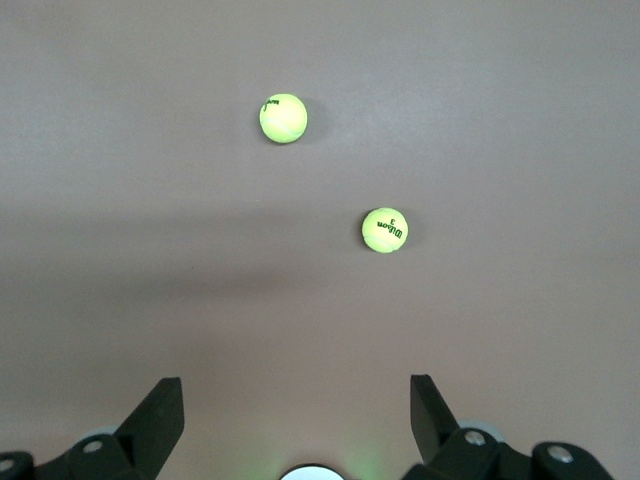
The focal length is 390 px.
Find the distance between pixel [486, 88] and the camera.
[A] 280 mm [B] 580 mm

B

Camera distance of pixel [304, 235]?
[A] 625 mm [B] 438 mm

A

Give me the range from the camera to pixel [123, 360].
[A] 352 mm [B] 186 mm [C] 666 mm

C

